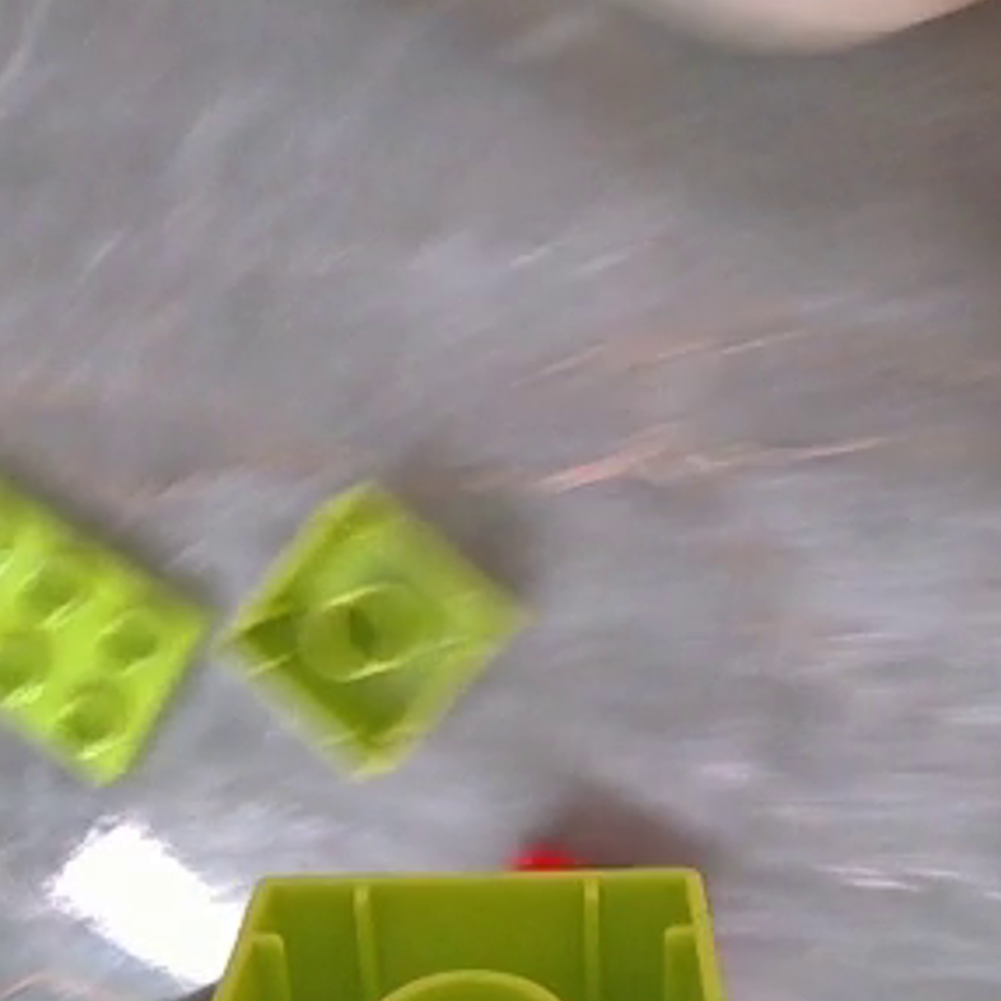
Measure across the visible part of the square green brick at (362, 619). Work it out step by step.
True size ≈ 3.4 cm
Endpoints: (287, 551), (453, 702)
Apparent size = √((453 − 287)² + (702 − 551)²) = 224 px
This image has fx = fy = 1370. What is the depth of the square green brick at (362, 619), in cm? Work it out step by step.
Depth = focal length × true size / apparent size = 1370 × 3.4 / 224 = 20.8 cm
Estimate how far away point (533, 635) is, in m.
0.224
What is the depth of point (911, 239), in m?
0.210
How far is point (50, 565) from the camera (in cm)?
22.4
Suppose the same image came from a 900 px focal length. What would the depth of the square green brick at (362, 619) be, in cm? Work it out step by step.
Depth = focal length × true size / apparent size = 900 × 3.4 / 224 = 13.7 cm
